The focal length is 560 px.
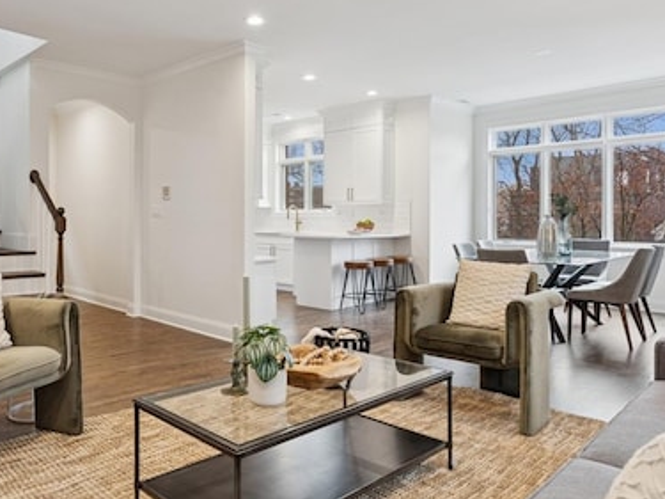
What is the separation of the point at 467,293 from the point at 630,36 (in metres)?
3.14

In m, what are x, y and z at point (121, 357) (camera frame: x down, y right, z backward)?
(0.87, -1.70, -4.34)

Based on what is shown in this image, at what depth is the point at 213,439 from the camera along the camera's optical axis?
1774 mm

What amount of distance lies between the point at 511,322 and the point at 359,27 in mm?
2764

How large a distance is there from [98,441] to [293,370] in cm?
121

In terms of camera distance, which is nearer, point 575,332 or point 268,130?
point 575,332

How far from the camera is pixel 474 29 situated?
481 cm

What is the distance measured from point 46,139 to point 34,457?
3.94 m

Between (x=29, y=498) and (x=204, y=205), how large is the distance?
346 cm

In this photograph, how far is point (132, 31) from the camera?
4.43 m

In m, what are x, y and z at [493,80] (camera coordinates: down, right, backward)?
(-1.97, 1.84, -6.74)

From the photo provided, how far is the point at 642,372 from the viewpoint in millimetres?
4416

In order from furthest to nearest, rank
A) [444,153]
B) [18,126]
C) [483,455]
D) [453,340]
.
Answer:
[444,153] > [18,126] > [453,340] > [483,455]

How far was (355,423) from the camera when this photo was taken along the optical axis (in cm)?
283

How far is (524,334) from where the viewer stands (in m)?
3.09

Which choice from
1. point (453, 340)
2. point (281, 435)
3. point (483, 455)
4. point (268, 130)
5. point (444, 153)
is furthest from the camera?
point (268, 130)

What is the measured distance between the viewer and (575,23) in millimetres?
4775

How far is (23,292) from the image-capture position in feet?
16.6

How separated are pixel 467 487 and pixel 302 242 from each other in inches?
194

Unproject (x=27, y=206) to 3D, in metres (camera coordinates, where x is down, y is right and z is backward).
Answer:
(-0.44, -3.20, -5.48)

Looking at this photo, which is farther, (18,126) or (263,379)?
(18,126)

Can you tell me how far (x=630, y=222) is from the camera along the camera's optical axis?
24.2ft

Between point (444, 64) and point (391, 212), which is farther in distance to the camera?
point (391, 212)
